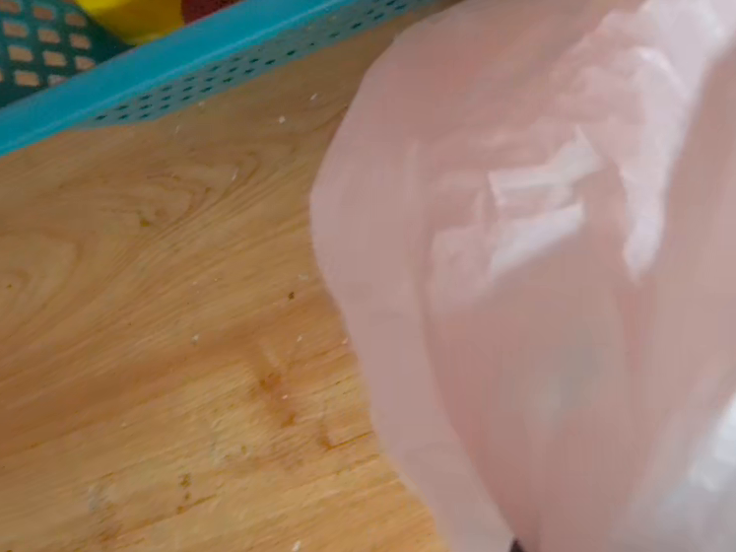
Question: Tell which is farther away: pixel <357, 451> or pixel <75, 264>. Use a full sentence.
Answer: As for pixel <357, 451> and pixel <75, 264>, the farther away is pixel <75, 264>.

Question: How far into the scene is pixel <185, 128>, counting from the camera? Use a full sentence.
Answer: Pixel <185, 128> has a depth from the camera of 34.9 cm.

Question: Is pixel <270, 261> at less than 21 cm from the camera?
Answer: No

